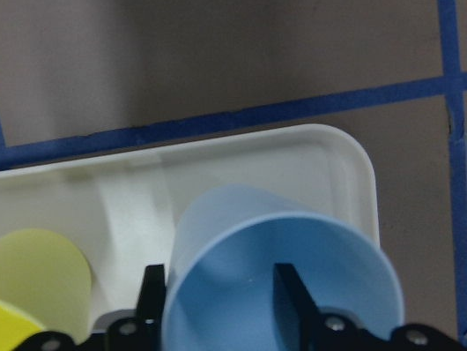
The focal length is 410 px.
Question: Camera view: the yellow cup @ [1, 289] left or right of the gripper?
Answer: Left.

